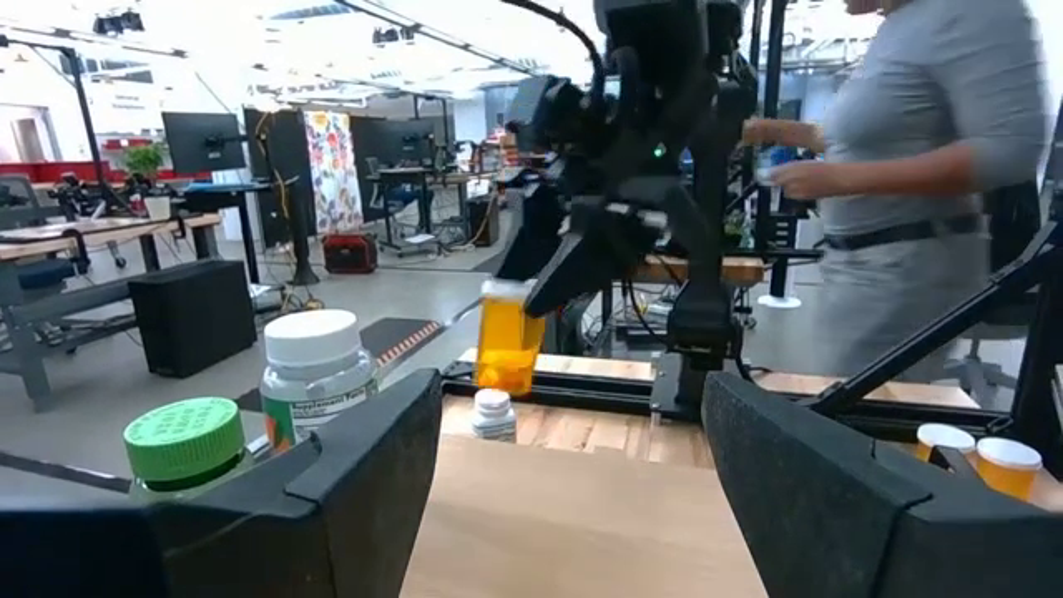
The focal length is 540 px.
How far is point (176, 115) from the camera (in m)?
3.490
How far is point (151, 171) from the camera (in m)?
3.479
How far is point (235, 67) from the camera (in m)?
4.937
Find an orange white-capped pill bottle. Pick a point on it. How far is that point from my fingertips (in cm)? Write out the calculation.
Where the fingertips would meet: pixel (584, 397), depth ≈ 11.0 cm
Orange white-capped pill bottle: pixel (510, 339), depth ≈ 32.2 cm
Ahead = object depth − fingertip depth = 32.2 − 11.0 = 21.2 cm
Right of the fingertips ≈ -2.4 cm
Down from the fingertips ≈ 0.3 cm
Straight-line distance = √(ahead² + right² + down²) = √(21.2² + (-2.4)² + 0.3²) = 21.3 cm
